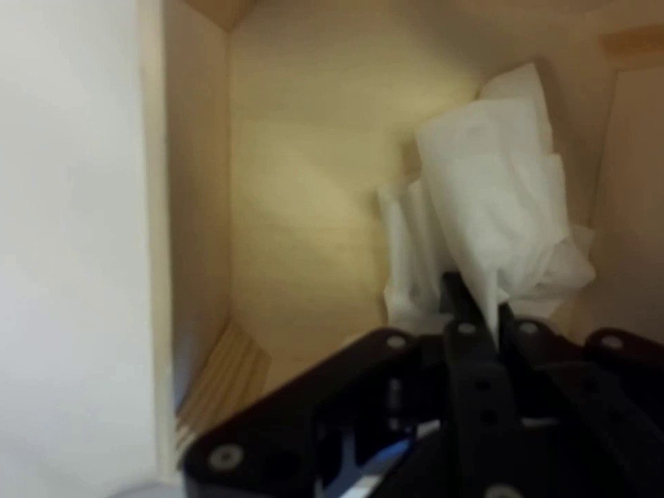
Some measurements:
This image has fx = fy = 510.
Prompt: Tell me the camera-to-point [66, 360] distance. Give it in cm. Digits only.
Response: 19.0

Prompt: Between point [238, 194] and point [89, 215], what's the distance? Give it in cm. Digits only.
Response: 5.0

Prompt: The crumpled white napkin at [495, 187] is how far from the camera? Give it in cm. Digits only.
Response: 13.9

